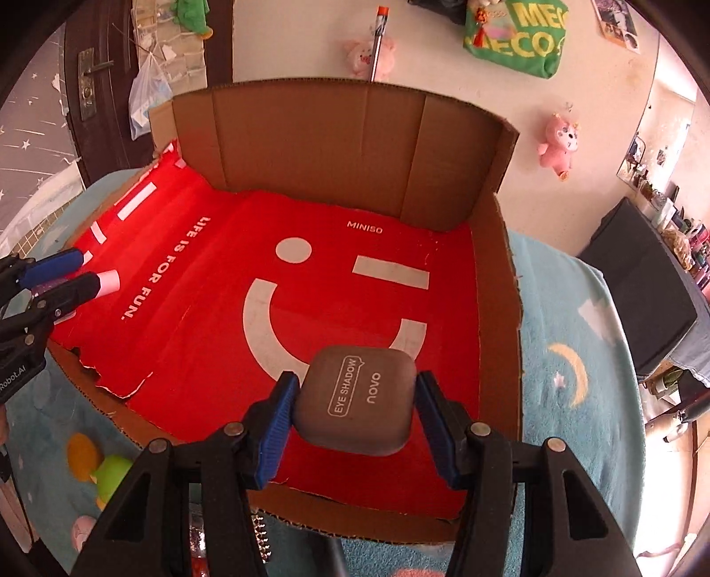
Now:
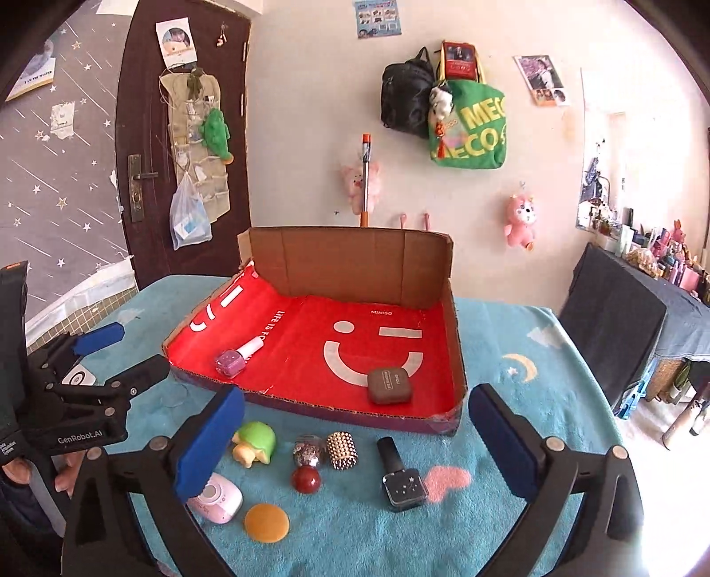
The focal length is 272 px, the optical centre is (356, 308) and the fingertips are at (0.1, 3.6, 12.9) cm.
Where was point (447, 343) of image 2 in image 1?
[478, 314]
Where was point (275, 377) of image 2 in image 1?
[157, 354]
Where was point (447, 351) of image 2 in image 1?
[477, 332]
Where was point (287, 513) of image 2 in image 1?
out of view
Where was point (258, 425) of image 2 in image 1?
[118, 468]
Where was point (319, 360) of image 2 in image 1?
[234, 320]
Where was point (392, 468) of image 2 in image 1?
[329, 575]
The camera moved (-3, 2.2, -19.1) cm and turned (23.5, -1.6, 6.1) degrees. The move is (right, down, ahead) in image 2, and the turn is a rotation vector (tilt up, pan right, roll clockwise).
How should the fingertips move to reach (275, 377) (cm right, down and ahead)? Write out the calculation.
In image 1: (157, 354)
Lens distortion: large, but it mostly cancels out here
Corrected for the turn = (157, 354) rotated by (-23.5, 1.6, -6.1) degrees = (145, 509)
Disparity in y = 509 − 377 = 132 px
Pixels from centre = 509 − 308 = 201 px
Depth = (focal length × move down − pixels from centre × move ahead) / disparity = (272 × 2.2 − 201 × (-19.1)) / 132 = (598.4 − (-3839.1)) / 132 = 4437.5 / 132 = 33.6 cm
Right of the camera ≈ -10.5 cm
Down from the camera ≈ 9.0 cm
From the fingertips = (right, down, depth) − fingertips = (-10.5, 9.0, 33.6) − (0.1, 3.6, 12.9) = (-10.6, 5.4, 20.7) cm
Would closing now pinch that exact spot? no
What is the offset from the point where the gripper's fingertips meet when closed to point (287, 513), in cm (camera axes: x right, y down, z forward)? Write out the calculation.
In image 1: out of view, so can't triangulate
Estimated depth ≈ 18.1 cm
Right of the camera ≈ -5.9 cm
Down from the camera ≈ 17.8 cm
From the fingertips = (right, down, depth) − fingertips = (-5.9, 17.8, 18.1) − (0.1, 3.6, 12.9) = (-6.0, 14.2, 5.2) cm
Would closing now pinch that exact spot? no
